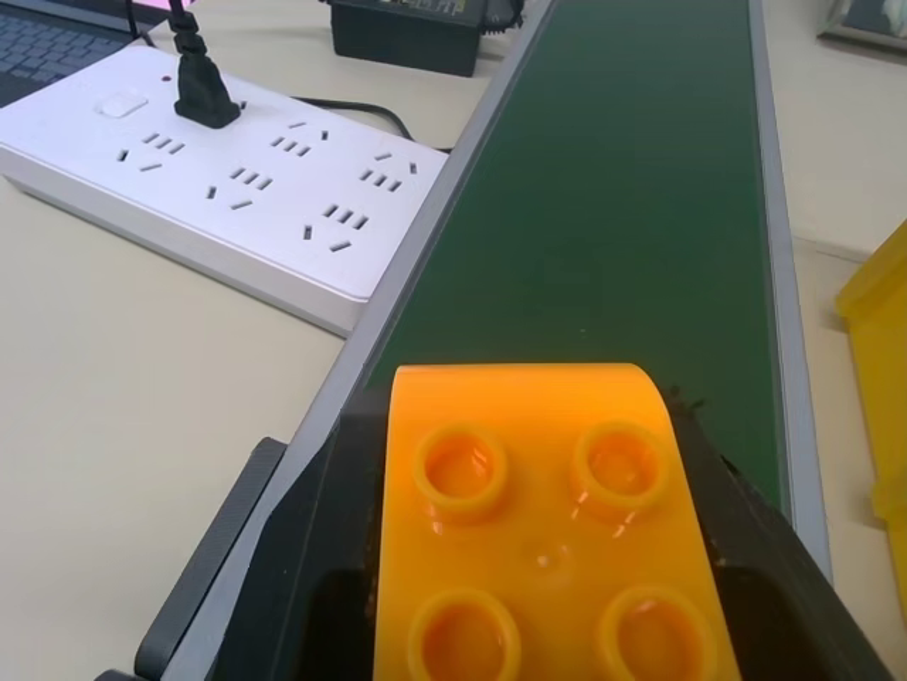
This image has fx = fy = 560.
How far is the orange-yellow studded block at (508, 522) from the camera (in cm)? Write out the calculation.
True span ≈ 3.6 cm
Edges: (383, 522), (696, 522)
Apparent span = 696 - 383 = 313 px
Depth = focal length * true span / apparent span = 560 * 3.6 / 313 = 6.4 cm
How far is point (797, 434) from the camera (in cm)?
12.1
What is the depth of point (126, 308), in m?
0.205
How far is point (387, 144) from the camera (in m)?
0.245
